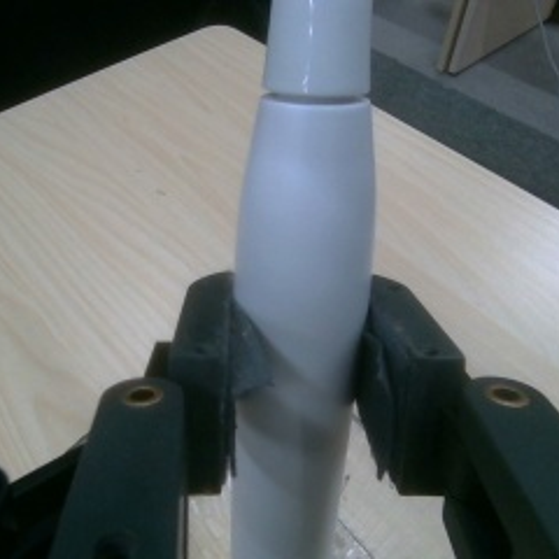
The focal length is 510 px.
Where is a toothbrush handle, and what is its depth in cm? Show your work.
Pixel: (306, 306)
Edges: (234, 275), (371, 283)
Size in pixels = √((371 - 234)² + (283 - 275)²) = 137 px
Physical size ≈ 2.4 cm
Distance = focal length · physical size / size in pixels = 510 · 2.4 / 137 = 8.9 cm
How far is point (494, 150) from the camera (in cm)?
134.1
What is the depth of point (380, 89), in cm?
151.9
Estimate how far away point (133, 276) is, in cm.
33.6
